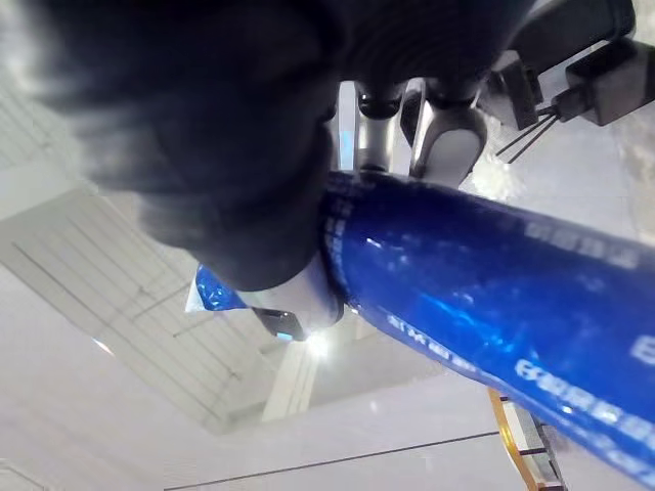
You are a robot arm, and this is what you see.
* **point (269, 309) minus point (519, 326) depth (centimeters):** 3.2
* **camera-to-point (78, 80) distance (centimeters):** 4.1
* **point (444, 309) vs point (355, 298) nearer:** point (444, 309)
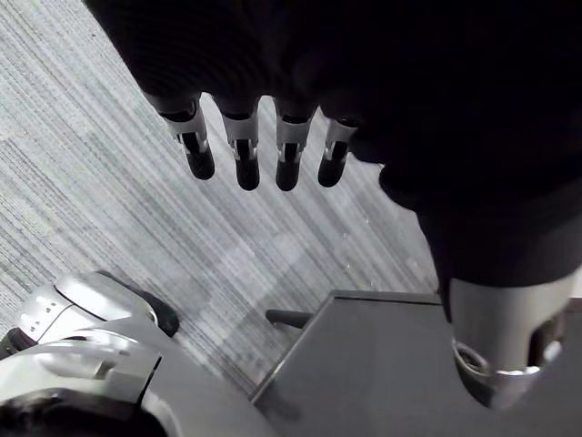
* **point (324, 247) minus point (170, 177) depth (centimeters):** 18.7
* **camera-to-point (15, 271) distance (centimeters):** 47.1
* **point (48, 285) vs point (49, 401) nearer:** point (49, 401)
